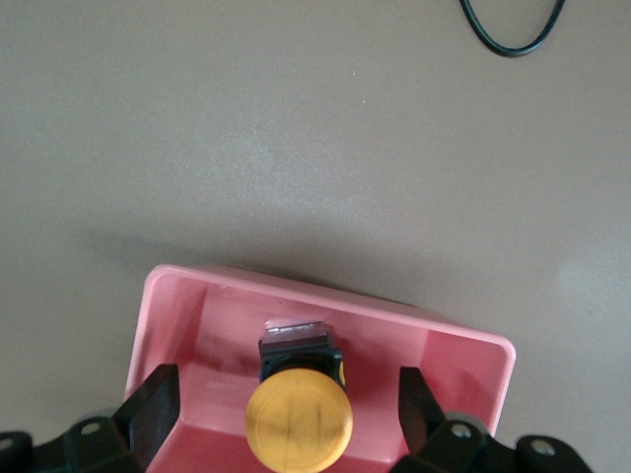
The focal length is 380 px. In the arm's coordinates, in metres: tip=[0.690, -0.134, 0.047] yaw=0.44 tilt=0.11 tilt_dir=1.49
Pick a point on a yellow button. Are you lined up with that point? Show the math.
Yellow button: pixel (299, 414)
Spot straight below the gripper: (292, 376)
Error right in the image ≈ 0.003 m
Error up in the image ≈ -0.001 m
Image right, in the arm's axes = (cos(yaw), sin(yaw)) = (cos(0.44), sin(0.44)) = (0.905, 0.426)
Image up, in the arm's axes = (-sin(yaw), cos(yaw)) = (-0.426, 0.905)
Move = error right · image right + error up · image up = 0.003 · (0.905, 0.426) + (-0.001) · (-0.426, 0.905) = (0.003, 0.000) m
New position = tip + move = (0.690, -0.134) + (0.003, 0.000) = (0.693, -0.134) m
Distance to move = √(0.003² + 0.000²) = 0.003 m
Lined up (within 0.02 m)? 0.003 < 0.02, so yes
